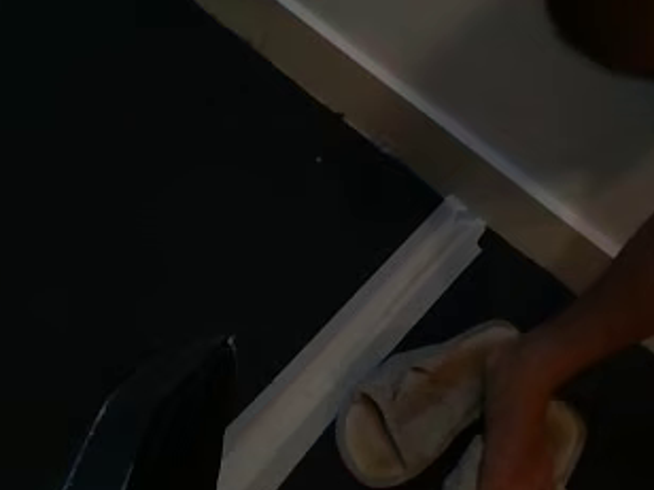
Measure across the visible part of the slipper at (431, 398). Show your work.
True span ≈ 11.0 cm
Edges: (391, 358), (461, 429)
Span in pixels = √((461 − 391)² + (429 − 358)²) = 100 px
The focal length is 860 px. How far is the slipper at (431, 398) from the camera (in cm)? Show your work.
Distance = focal length × true span / span in pixels = 860 × 11.0 / 100 = 94.6 cm
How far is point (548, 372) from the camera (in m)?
0.944
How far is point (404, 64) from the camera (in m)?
1.112
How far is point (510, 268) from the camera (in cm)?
115.1
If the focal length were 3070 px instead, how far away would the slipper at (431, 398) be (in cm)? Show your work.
Distance = focal length × true span / span in pixels = 3070 × 11.0 / 100 = 337.7 cm
